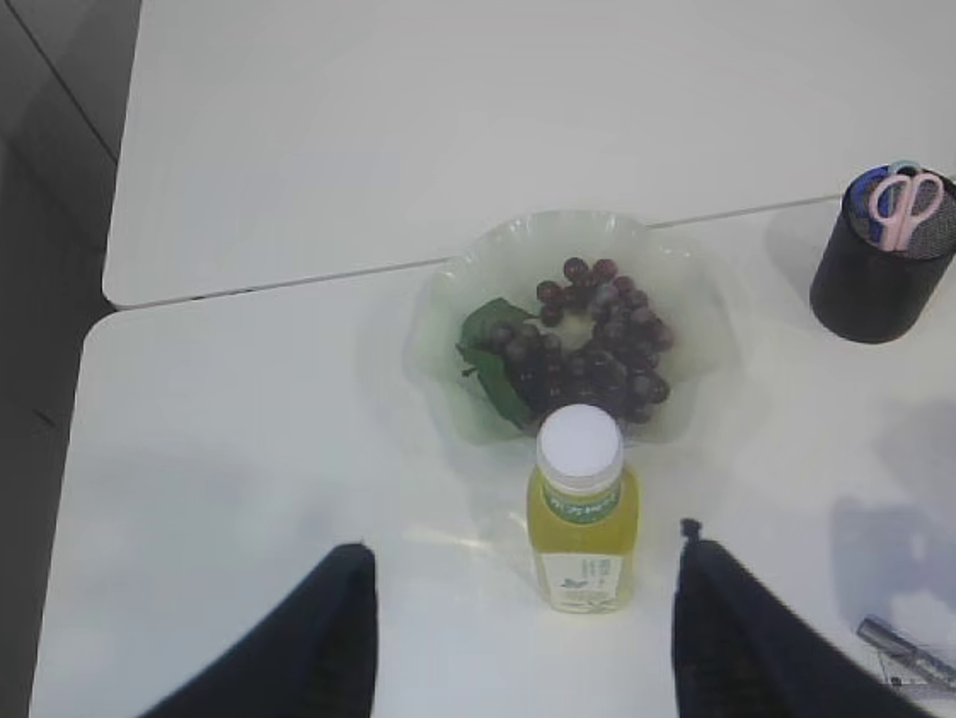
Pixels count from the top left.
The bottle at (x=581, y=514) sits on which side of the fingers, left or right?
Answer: right
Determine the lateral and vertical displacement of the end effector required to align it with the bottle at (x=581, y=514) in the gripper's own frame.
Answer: right: 3.1 cm, then down: 13.9 cm
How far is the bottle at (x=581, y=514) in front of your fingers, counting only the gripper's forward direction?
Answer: 26.4 cm
